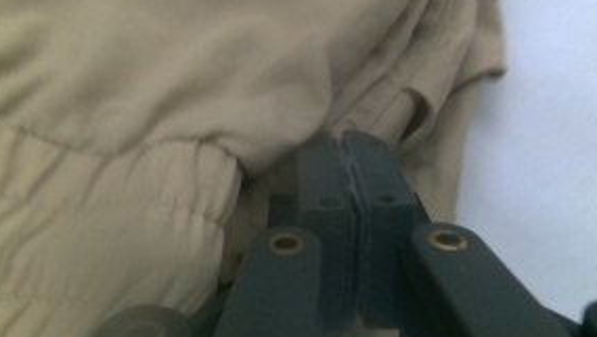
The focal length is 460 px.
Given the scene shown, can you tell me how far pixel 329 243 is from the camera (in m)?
0.080

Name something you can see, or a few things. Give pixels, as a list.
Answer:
- cloth [170,28]

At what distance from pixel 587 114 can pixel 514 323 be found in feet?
0.399

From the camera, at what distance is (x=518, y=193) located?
0.443 feet

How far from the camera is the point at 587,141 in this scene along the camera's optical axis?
0.472ft

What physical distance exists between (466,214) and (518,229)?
15mm

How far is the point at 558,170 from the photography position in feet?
0.455

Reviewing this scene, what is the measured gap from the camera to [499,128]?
0.474 ft

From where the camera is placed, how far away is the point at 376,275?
0.080 metres

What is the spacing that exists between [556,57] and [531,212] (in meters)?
0.063

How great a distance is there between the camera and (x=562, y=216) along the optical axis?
13.2 cm

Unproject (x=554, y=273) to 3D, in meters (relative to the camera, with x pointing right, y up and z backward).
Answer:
(0.069, -0.028, -0.125)

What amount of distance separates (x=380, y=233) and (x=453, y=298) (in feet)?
0.071

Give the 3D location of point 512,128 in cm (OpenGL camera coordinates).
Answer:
(6.8, 1.3, -14.5)

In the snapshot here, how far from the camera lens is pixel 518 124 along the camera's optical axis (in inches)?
5.72
